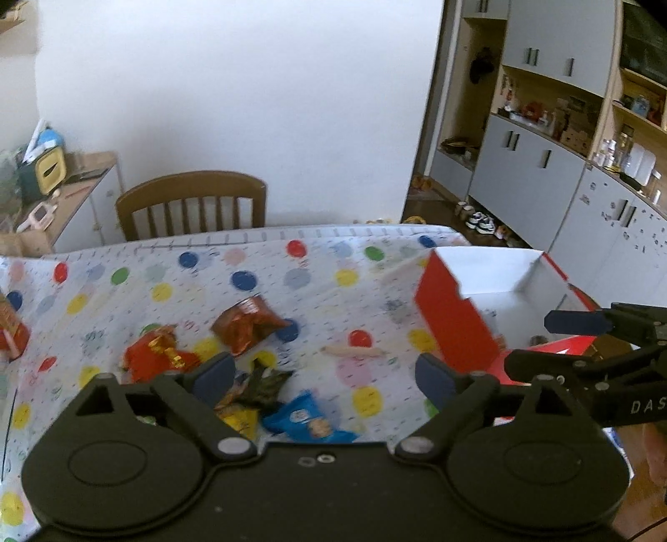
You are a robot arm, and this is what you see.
> Is the spot at (x=421, y=338) at a shallower depth than the spot at (x=258, y=247)?
(a) Yes
(b) No
a
> Is the spot at (x=105, y=242) at a shallower depth than the spot at (x=292, y=131)?
(a) Yes
(b) No
a
> Is the spot at (x=352, y=97) at a shallower depth than the spot at (x=574, y=182)?
(a) Yes
(b) No
a
> i need the depth for the spot at (x=285, y=278)
(a) 257 millimetres
(b) 530 millimetres
b
> Between the spot at (x=352, y=97) and the spot at (x=105, y=242), how far is it?
(a) 2246 millimetres
(b) 4788 millimetres
(c) 1054 millimetres
(d) 10205 millimetres
c
> If you stretched a string from the spot at (x=258, y=247) straight to the spot at (x=292, y=131), how long would it be?
(a) 1605 millimetres
(b) 497 millimetres
(c) 1086 millimetres
(d) 734 millimetres
d
